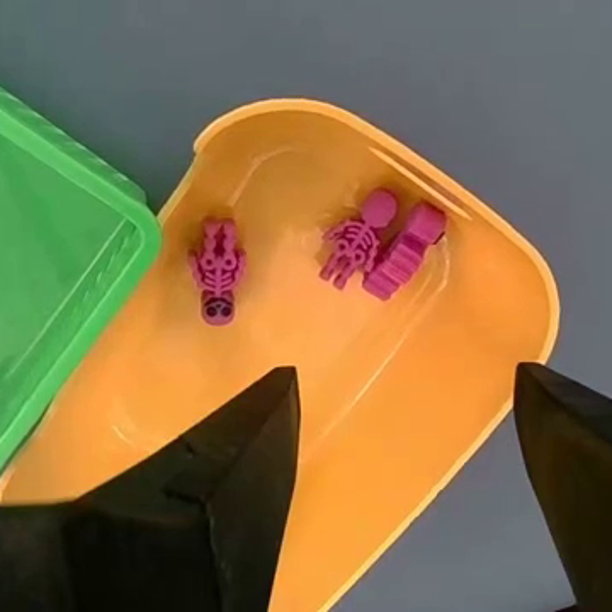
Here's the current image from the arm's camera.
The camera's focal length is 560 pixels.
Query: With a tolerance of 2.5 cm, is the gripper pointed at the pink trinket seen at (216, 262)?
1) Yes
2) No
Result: 2) No
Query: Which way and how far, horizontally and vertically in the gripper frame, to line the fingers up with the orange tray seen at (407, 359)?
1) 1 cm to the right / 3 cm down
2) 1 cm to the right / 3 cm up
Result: 1) 1 cm to the right / 3 cm down
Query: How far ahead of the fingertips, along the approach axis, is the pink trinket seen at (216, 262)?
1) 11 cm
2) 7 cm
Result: 2) 7 cm
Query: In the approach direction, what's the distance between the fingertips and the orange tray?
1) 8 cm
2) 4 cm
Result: 1) 8 cm
